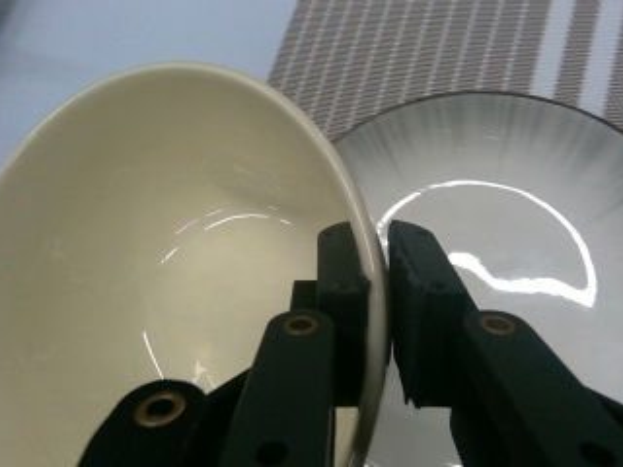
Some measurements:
Compute the depth of the point at (x=581, y=283) in camera coordinates. Tell me briefly. Answer: I'd say 16.7 cm.
Compute the depth of the point at (x=178, y=368) in camera coordinates. Tell me briefly. Answer: I'd say 16.0 cm.
Compute the depth of the point at (x=374, y=39) in camera coordinates. Tell me briefly. Answer: I'd say 24.6 cm.
Compute the depth of the point at (x=333, y=106) in camera coordinates. Tell me briefly. Answer: I'd say 24.4 cm.
Compute the depth of the point at (x=608, y=127) in camera coordinates. Tell me briefly. Answer: I'd say 15.7 cm.
Compute the depth of the point at (x=495, y=362) in camera coordinates. Tell me briefly. Answer: I'd say 5.9 cm.
How far is the point at (x=538, y=298) from where the picture was taken? Tell me briefly. Answer: Approximately 17.1 cm.
How much is the distance from the point at (x=608, y=127) to the point at (x=581, y=283)? Tell me briefly. Answer: roughly 6.2 cm
